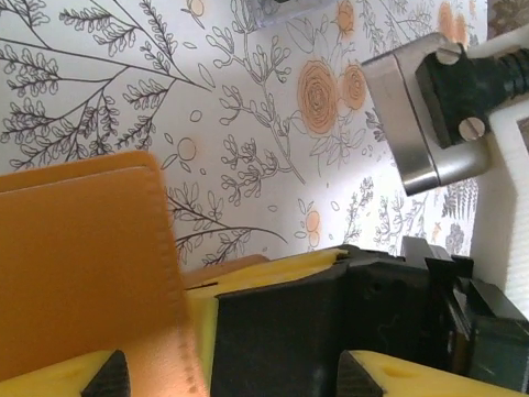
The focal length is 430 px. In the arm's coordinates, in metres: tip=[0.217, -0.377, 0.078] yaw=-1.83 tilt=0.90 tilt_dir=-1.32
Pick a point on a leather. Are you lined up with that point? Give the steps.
Leather: at (12, 275)
Where the gripper would land if lowered straight down: (128, 331)
Error right in the image ≈ -0.028 m
Error up in the image ≈ 0.019 m
Image right, in the arm's axes = (cos(yaw), sin(yaw)) = (cos(-1.83), sin(-1.83)) = (-0.256, -0.967)
Image up, in the arm's axes = (-sin(yaw), cos(yaw)) = (0.967, -0.256)
Move = error right · image right + error up · image up = -0.028 · (-0.256, -0.967) + 0.019 · (0.967, -0.256) = (0.026, 0.022) m
Target = tip + move = (0.217, -0.377) + (0.026, 0.022) = (0.243, -0.355) m
Length of the move = √(0.026² + 0.022²) = 0.034 m
Lined up (within 0.02 m)? 0.034 ≥ 0.02, so no
